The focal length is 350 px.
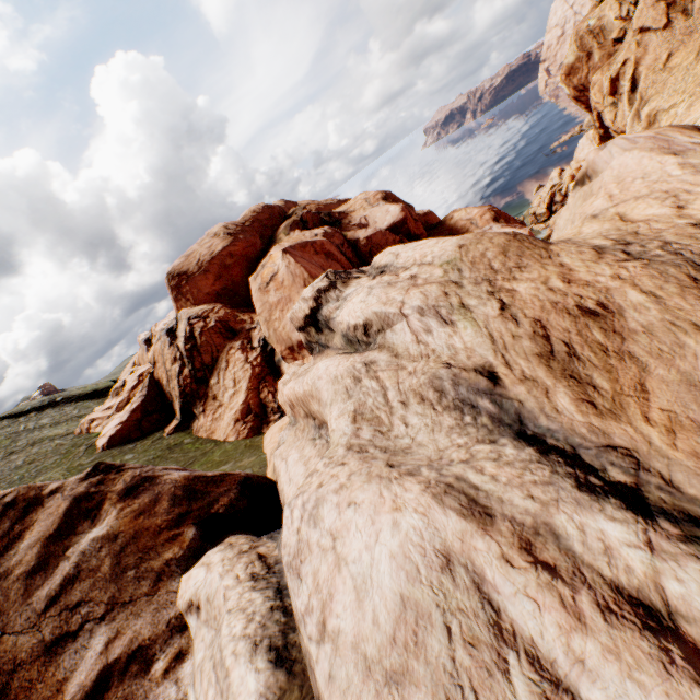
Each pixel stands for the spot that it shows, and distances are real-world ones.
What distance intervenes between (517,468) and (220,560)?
2.84m

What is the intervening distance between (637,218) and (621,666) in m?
3.41

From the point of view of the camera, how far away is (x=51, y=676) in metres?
3.02

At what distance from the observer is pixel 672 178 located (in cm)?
330

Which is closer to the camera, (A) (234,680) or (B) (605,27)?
(A) (234,680)

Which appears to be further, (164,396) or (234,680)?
(164,396)

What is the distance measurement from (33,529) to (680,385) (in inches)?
242

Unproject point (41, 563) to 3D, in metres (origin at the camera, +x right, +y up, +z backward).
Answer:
(-3.26, -2.25, -3.69)

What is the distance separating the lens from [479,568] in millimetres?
1646

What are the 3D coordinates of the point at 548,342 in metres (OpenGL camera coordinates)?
(1.40, 0.05, -2.47)

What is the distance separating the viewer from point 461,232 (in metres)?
44.8

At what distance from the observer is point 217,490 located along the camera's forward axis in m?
4.04

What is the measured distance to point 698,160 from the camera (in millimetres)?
3279

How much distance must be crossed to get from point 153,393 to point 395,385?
4394cm

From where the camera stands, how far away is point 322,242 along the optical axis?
36.3 m

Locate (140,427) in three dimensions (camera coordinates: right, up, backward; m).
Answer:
(-22.93, -8.44, -38.31)

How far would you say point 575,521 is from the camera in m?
1.72

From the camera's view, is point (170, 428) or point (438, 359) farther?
point (170, 428)

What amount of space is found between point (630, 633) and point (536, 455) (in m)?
0.86

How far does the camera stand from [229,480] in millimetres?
4141

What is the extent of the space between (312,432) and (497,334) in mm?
2648

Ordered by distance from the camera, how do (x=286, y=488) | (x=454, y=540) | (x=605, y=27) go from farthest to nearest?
(x=605, y=27) > (x=286, y=488) > (x=454, y=540)

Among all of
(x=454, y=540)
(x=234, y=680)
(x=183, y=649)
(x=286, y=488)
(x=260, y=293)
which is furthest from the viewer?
(x=260, y=293)
